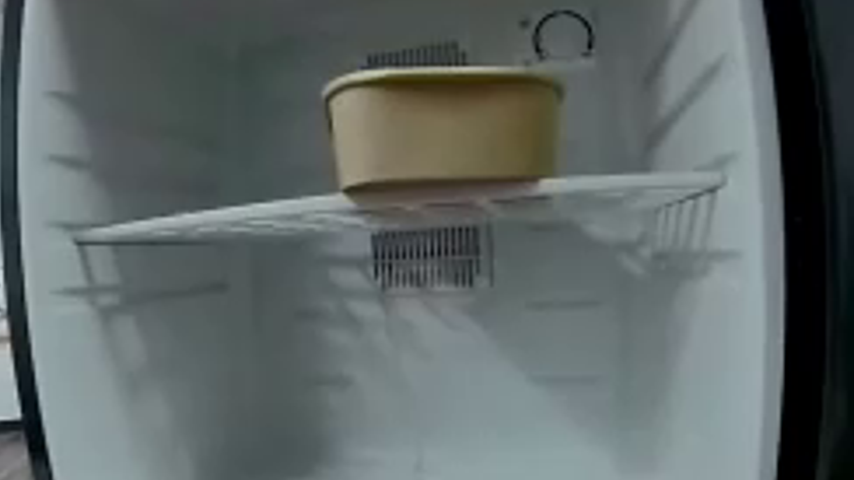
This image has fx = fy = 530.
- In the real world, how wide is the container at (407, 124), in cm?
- 4.7 centimeters.
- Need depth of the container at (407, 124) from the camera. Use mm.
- 216 millimeters.
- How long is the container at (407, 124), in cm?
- 10.1 centimeters.
